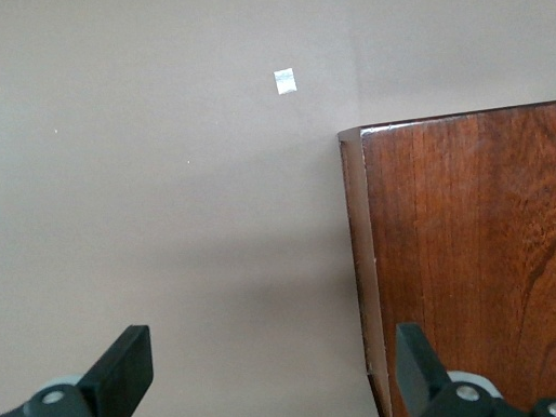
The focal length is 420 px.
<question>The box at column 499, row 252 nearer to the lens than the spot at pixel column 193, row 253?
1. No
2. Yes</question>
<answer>2</answer>
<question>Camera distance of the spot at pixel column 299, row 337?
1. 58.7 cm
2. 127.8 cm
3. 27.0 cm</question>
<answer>1</answer>
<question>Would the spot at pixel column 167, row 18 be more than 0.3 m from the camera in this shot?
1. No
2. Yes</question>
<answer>2</answer>
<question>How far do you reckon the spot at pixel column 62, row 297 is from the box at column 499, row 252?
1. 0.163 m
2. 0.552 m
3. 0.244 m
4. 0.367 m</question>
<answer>2</answer>
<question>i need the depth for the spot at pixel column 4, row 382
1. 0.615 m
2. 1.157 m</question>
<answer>1</answer>
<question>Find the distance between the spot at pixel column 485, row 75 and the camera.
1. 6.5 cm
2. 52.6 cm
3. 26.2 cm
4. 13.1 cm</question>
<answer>2</answer>
